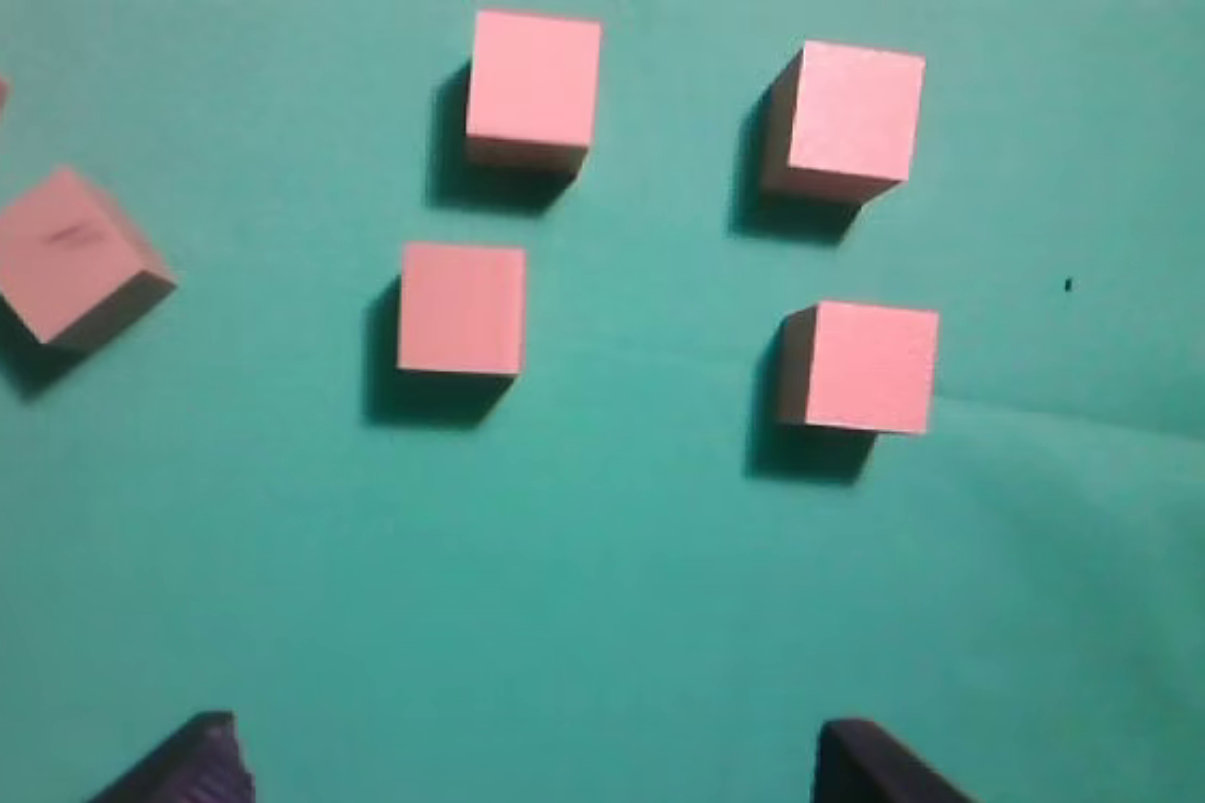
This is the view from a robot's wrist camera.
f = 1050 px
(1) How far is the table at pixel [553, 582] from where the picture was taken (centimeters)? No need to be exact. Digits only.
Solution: 28
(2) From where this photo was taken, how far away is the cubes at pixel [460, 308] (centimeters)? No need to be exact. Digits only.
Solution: 25
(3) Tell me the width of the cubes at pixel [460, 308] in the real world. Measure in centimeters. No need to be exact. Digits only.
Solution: 3
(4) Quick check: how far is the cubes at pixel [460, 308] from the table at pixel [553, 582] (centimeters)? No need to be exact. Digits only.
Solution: 8
